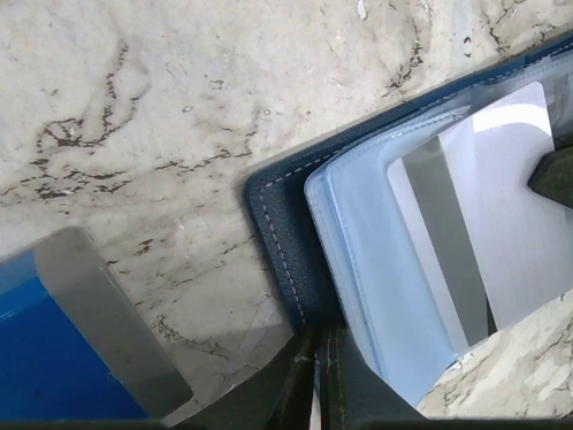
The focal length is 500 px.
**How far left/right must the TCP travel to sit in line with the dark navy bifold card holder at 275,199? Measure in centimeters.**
1.0 centimeters left

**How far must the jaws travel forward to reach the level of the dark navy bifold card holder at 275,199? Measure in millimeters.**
16 millimeters

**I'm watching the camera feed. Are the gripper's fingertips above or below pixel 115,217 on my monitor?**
below

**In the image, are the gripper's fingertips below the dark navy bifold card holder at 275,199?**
yes

